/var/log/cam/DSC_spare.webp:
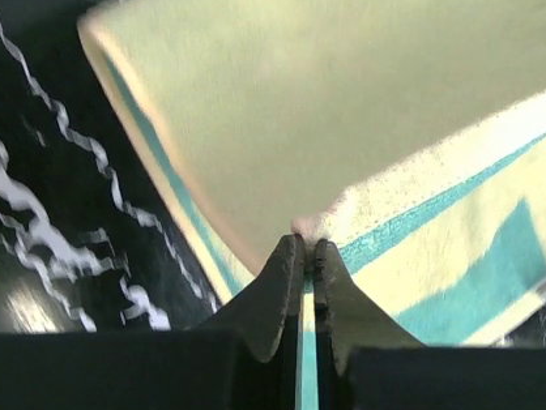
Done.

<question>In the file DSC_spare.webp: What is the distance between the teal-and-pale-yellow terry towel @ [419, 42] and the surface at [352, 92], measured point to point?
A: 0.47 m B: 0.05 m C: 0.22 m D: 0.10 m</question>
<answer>B</answer>
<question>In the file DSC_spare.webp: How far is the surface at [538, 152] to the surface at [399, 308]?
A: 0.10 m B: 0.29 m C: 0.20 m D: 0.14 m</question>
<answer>D</answer>
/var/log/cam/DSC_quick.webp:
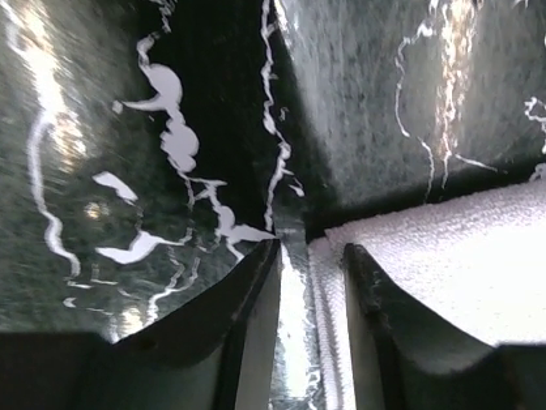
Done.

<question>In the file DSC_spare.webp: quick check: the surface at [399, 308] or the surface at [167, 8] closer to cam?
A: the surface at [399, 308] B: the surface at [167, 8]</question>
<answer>B</answer>
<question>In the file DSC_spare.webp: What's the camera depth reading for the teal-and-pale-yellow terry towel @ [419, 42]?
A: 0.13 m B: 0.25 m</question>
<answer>B</answer>
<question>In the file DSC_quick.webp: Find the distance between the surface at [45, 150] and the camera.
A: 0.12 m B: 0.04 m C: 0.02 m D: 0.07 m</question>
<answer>A</answer>
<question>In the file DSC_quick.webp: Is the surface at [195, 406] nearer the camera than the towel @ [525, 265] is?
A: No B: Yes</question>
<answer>B</answer>
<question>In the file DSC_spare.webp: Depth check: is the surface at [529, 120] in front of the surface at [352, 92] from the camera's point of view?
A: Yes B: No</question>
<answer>A</answer>
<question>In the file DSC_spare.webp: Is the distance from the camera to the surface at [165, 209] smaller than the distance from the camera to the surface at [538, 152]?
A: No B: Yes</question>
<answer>B</answer>
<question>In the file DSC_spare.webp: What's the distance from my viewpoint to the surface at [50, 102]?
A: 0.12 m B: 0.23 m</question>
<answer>B</answer>
